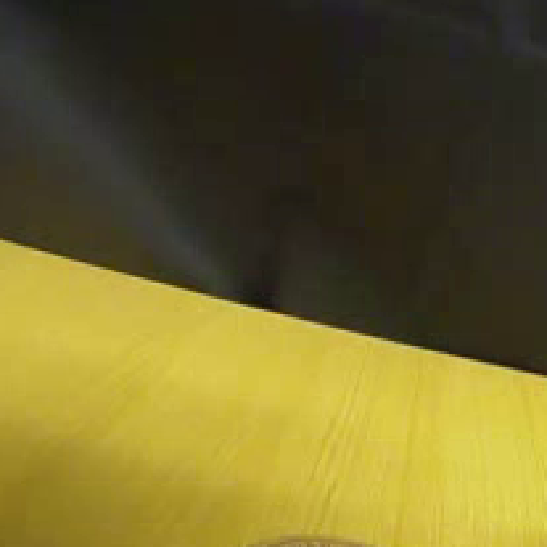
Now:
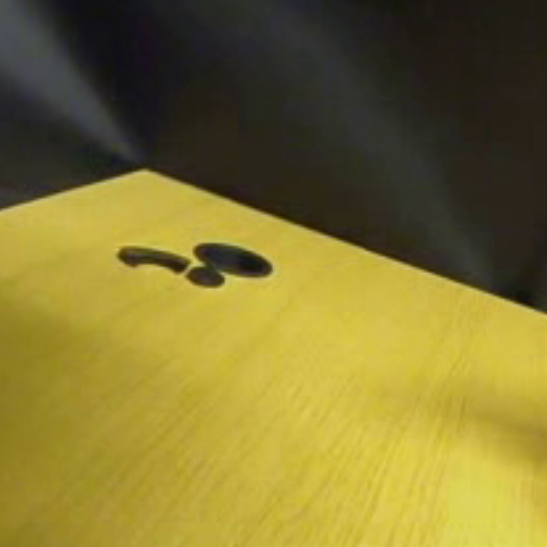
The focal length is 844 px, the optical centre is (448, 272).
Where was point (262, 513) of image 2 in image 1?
out of view
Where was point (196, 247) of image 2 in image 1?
out of view
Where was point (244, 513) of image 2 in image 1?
out of view
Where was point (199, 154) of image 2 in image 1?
out of view
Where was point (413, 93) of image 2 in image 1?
[106, 101]
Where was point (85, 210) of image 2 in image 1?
out of view
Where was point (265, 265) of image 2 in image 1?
out of view
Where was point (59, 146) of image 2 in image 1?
out of view
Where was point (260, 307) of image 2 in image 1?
out of view
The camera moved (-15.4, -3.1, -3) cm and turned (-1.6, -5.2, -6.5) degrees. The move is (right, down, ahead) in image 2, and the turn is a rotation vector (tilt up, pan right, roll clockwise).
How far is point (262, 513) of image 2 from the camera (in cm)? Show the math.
Match in image 1: out of view, so can't triangulate
Depth by eye ~ 31.2 cm
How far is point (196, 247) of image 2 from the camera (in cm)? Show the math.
Match in image 1: out of view, so can't triangulate
Depth by eye ~ 57.3 cm
